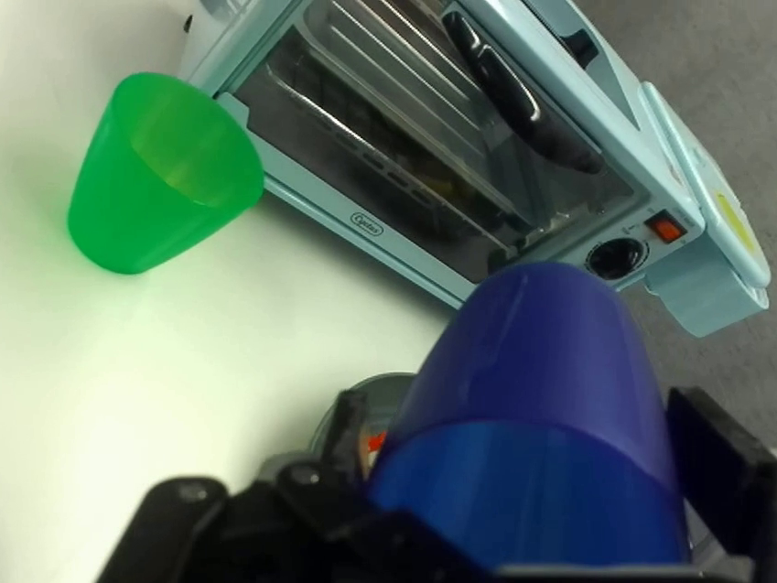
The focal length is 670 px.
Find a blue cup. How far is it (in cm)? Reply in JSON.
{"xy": [533, 412], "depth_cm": 13.1}
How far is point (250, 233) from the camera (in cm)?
43.8
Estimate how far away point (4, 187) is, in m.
0.319
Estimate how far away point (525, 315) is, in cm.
16.6
